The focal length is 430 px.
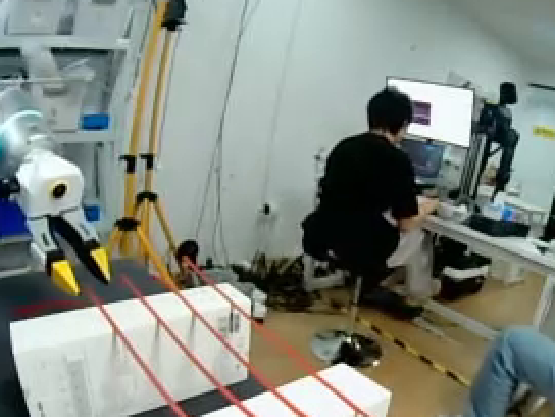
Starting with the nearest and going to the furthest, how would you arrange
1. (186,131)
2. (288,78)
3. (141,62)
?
(141,62)
(186,131)
(288,78)

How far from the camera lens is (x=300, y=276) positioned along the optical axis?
2.882m

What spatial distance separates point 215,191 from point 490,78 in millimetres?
3718

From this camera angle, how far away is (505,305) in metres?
2.959

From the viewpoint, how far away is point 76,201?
1.768ft

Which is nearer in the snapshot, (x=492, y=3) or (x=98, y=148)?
(x=98, y=148)

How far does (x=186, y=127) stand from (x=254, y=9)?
919mm

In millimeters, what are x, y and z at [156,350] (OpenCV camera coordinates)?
(-135, 143, 431)

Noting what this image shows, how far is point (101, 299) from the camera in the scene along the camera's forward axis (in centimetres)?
69.5

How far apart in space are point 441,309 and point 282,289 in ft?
3.355

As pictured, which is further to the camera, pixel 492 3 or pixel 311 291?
pixel 492 3

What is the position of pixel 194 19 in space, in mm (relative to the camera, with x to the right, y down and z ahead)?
(-568, -1191, 2512)

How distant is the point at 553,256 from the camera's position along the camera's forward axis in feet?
4.901

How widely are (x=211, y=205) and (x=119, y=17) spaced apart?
1.459m

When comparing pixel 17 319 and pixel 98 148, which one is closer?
pixel 17 319

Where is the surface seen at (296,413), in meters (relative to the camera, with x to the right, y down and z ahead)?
(0.010, 0.153, 0.300)

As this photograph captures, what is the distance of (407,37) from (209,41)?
196.2 cm

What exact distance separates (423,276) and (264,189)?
137.0cm

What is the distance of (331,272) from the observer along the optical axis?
296.7cm

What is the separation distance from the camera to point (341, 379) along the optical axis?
0.351 metres

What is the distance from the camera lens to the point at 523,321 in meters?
2.695

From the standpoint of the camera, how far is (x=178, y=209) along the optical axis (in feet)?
9.080

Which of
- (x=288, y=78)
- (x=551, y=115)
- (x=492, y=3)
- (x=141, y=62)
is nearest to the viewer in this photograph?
(x=141, y=62)
